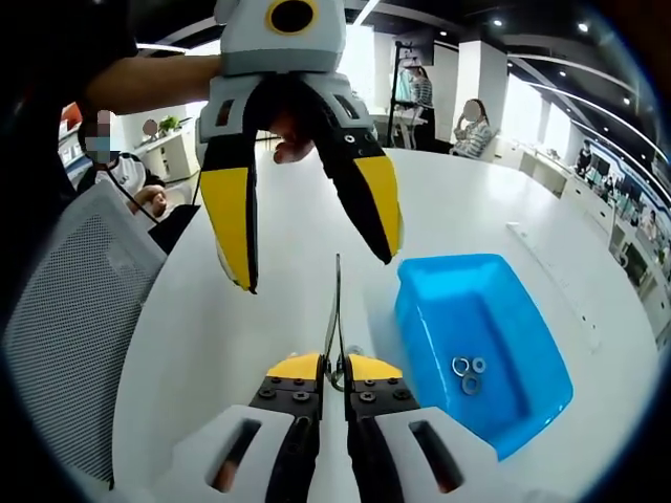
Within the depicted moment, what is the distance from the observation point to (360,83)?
2882 mm

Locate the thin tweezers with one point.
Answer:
(336, 304)

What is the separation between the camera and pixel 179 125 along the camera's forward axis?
100.84 inches

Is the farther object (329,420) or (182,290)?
(182,290)

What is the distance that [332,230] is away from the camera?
29.7cm

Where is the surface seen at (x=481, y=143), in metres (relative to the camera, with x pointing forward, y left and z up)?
(1.444, -1.267, 0.993)

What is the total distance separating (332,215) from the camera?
32.5 centimetres

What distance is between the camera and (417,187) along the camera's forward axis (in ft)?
1.375

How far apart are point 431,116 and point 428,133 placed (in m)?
0.205

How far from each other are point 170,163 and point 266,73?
11.555 ft

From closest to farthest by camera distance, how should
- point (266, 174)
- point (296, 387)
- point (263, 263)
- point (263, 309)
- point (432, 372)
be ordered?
point (296, 387) < point (432, 372) < point (263, 309) < point (263, 263) < point (266, 174)

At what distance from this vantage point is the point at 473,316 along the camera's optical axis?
188mm

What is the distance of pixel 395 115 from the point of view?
1694mm

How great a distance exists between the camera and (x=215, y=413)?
4.71 inches

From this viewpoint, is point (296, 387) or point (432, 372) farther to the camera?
point (432, 372)

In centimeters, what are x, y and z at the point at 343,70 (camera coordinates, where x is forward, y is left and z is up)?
(271.2, -10.9, 307.6)

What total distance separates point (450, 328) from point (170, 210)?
39.19 inches

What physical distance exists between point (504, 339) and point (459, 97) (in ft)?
14.902

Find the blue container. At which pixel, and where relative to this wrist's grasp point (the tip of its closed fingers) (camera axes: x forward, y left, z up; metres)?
(419, 304), offset (0.020, -0.054, 0.028)
